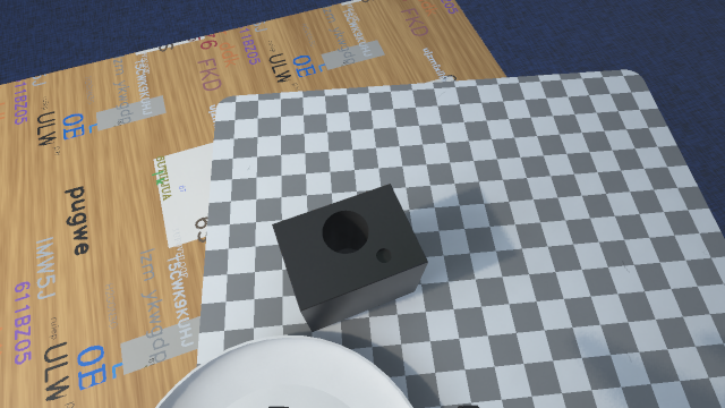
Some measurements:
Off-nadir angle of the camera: 26 degrees
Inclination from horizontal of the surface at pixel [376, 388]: 27 degrees
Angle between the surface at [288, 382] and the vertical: 80 degrees
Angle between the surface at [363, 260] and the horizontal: 0 degrees
